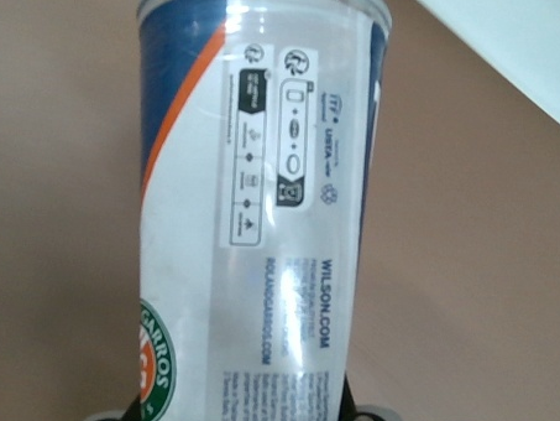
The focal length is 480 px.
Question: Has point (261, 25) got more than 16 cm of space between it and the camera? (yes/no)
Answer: No.

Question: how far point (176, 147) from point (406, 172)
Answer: 22.7 cm.

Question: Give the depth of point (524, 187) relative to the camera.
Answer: 31.6 cm.

